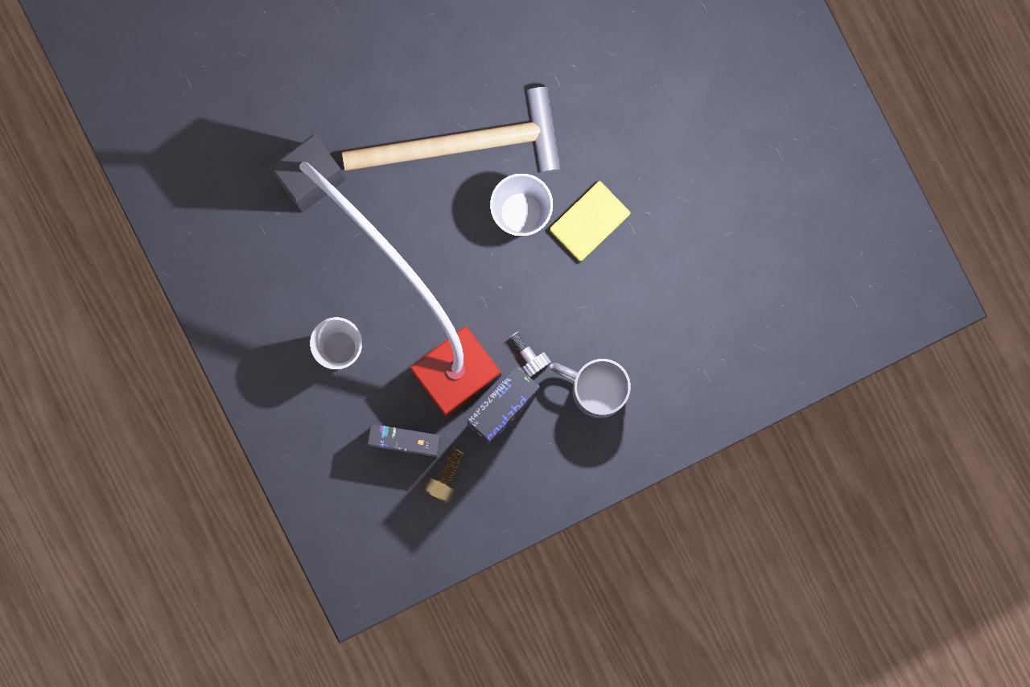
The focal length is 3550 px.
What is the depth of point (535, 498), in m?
4.652
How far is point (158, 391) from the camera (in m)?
5.411
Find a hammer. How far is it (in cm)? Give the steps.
Position in the image: (472, 141)
Edges: (344, 161), (553, 128)
Size in pixels = √((553 - 344)² + (161 - 128)²) = 212 px
Actual size ≈ 27.7 cm
Depth = focal length × actual size / size in pixels = 3550 × 27.7 / 212 = 463.8 cm
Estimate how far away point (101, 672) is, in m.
5.386
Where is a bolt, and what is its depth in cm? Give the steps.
Position in the image: (441, 483)
Edges: (435, 496), (458, 450)
Size in pixels = √((458 - 435)² + (496 - 450)²) = 51 px
Actual size ≈ 6.8 cm
Depth = focal length × actual size / size in pixels = 3550 × 6.8 / 51 = 473.3 cm
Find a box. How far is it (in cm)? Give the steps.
Position in the image: (404, 440)
Edges: (369, 434), (439, 446)
Size in pixels = √((439 - 369)² + (446 - 434)²) = 71 px
Actual size ≈ 9.0 cm
Depth = focal length × actual size / size in pixels = 3550 × 9.0 / 71 = 450.0 cm
